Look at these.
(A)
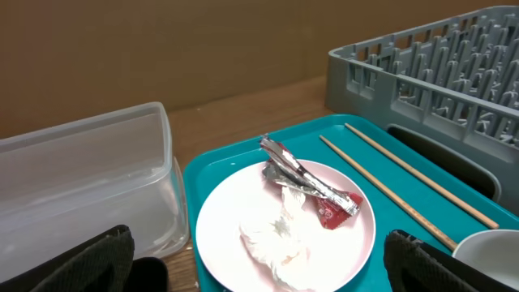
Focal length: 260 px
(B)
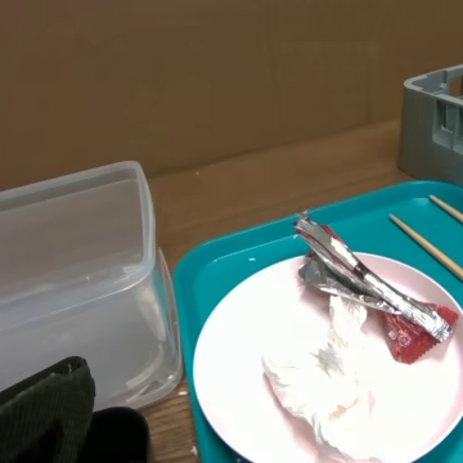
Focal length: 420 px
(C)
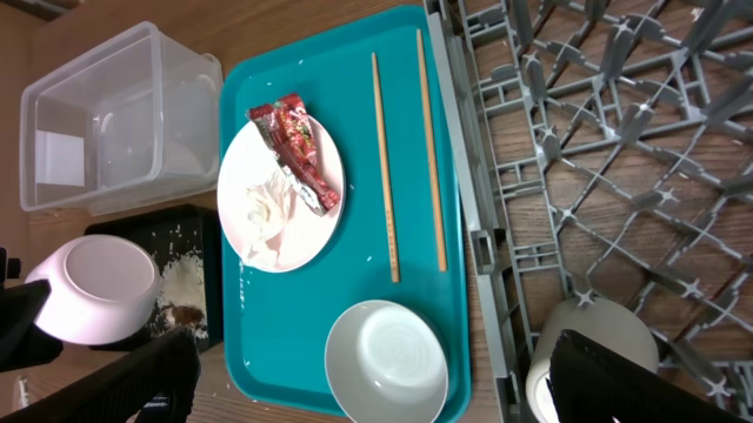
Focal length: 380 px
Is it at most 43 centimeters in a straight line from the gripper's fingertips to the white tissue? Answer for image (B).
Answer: Yes
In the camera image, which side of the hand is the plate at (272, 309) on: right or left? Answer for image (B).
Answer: Left
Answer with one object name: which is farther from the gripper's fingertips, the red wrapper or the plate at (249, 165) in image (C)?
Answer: The plate
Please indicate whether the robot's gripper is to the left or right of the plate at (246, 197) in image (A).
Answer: Right
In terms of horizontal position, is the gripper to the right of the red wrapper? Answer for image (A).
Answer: No
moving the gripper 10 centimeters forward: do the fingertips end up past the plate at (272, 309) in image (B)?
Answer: No
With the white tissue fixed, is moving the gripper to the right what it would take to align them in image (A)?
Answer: Yes
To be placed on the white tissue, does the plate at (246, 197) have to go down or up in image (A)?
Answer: Down
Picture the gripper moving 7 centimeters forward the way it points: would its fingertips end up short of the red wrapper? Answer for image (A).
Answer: Yes
